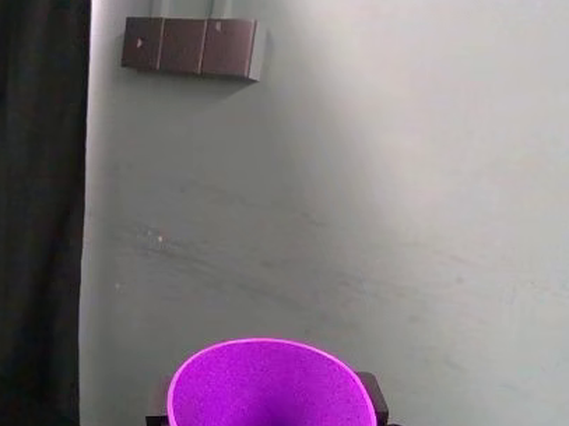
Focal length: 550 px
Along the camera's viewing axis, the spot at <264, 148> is 85 centimeters out.
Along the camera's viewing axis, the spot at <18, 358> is 95 centimeters out.
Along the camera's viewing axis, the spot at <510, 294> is 72 centimeters out.
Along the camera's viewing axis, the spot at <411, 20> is 75 centimeters out.
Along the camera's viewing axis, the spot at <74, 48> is 92 centimeters out.
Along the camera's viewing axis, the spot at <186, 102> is 91 centimeters out.
